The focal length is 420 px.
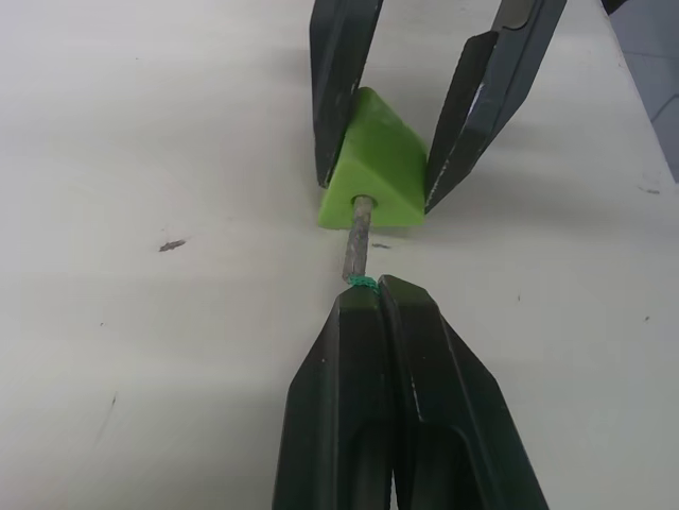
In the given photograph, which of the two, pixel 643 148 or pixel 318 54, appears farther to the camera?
pixel 643 148

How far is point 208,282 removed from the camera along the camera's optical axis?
121 millimetres

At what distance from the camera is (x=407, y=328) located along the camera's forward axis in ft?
0.229

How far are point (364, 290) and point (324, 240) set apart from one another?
4.4 centimetres

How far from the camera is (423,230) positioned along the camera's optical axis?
5.32 inches

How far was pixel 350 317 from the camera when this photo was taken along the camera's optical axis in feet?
0.246

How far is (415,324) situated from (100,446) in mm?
82

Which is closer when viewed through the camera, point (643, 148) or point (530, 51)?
point (530, 51)

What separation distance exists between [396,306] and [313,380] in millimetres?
20

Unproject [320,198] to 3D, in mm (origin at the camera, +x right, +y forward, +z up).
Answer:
(-6, 136, 18)

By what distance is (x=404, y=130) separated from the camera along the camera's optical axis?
12.2 centimetres

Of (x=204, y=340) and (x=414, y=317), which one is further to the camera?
(x=204, y=340)

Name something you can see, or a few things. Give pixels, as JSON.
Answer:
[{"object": "lace", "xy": [359, 235]}]

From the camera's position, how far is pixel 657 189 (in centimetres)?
15.5

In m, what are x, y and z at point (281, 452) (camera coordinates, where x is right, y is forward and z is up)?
(-0.008, 0.059, -0.028)

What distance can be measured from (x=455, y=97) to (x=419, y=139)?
0.065 feet

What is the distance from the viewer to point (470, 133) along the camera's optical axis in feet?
0.340

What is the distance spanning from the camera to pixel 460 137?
4.15 inches
